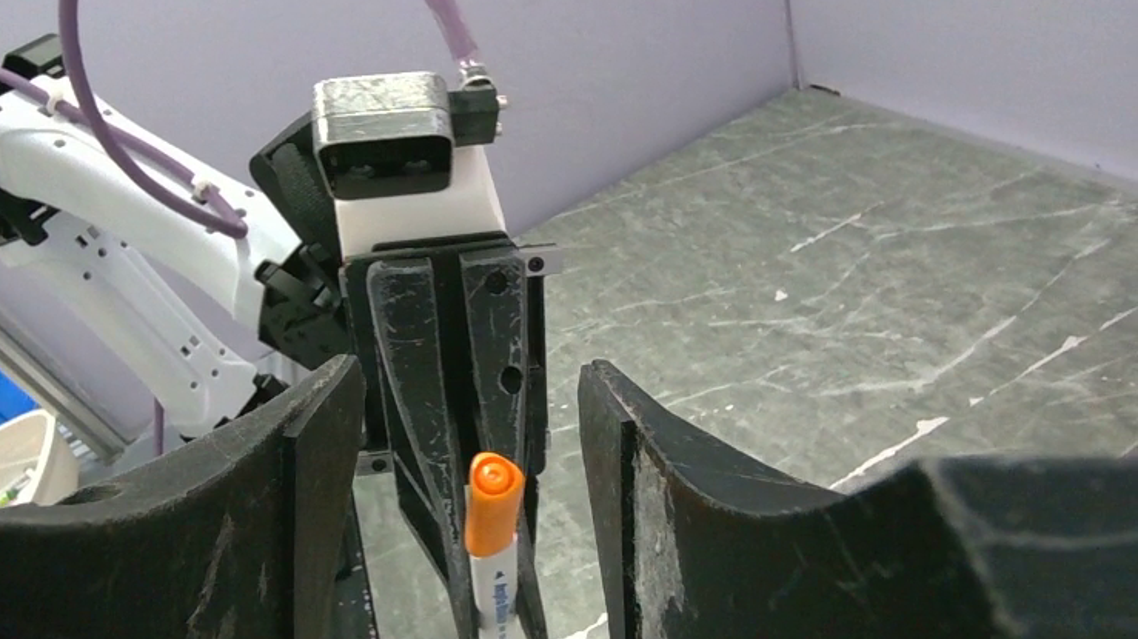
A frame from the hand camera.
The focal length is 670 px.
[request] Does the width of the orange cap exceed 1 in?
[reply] No
